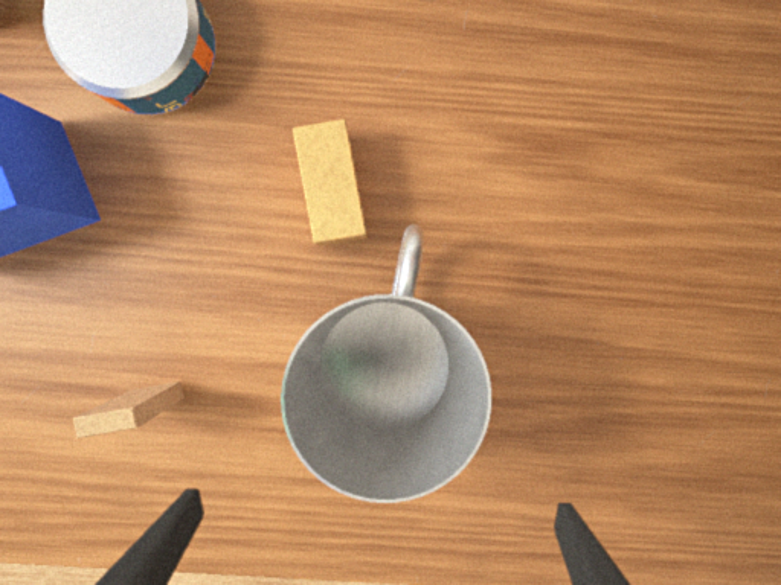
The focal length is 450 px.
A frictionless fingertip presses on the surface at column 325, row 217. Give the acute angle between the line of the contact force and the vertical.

0 deg

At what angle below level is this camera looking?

87 deg

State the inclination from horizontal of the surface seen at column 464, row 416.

85 deg

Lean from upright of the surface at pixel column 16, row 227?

0 deg

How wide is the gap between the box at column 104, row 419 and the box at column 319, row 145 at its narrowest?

12.6 cm

